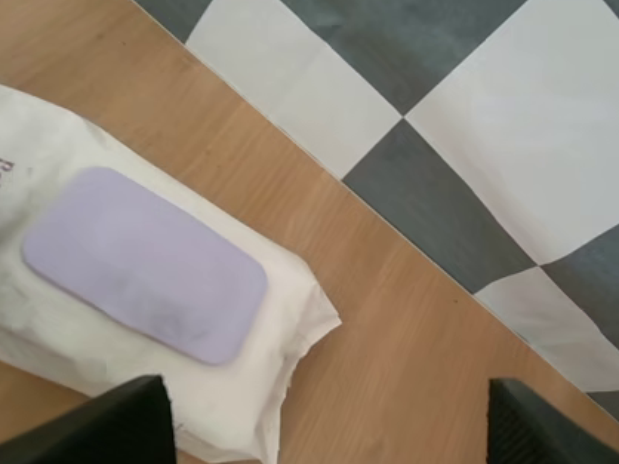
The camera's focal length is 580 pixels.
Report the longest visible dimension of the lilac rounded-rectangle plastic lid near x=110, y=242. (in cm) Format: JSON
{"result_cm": 11.0}
